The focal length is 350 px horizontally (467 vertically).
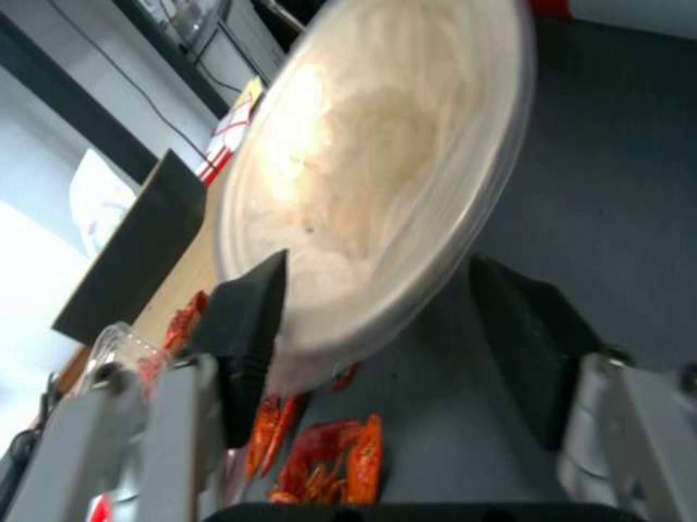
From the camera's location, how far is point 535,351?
0.294 feet

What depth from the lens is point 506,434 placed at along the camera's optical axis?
4.80 inches

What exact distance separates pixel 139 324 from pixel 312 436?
0.434 m

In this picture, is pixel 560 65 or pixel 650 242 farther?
pixel 560 65

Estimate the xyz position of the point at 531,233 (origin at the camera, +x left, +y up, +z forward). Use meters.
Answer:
(-0.076, 0.009, 0.145)

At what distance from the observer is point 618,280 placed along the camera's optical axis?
0.382ft

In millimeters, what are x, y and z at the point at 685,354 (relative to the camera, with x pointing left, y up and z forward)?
(-95, -20, 98)

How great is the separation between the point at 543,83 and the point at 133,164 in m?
0.691

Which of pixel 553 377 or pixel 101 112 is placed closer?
pixel 553 377

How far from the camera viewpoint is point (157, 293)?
0.490 m

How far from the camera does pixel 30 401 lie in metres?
0.673

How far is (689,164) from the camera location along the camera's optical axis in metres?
0.117

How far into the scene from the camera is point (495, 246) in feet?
0.508

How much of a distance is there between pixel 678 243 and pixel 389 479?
0.118m

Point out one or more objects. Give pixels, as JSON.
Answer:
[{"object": "beige bowl", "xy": [377, 146]}]

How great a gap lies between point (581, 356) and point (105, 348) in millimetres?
339

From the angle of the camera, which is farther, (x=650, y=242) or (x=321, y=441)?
(x=321, y=441)

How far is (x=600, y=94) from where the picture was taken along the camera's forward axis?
15.1 centimetres
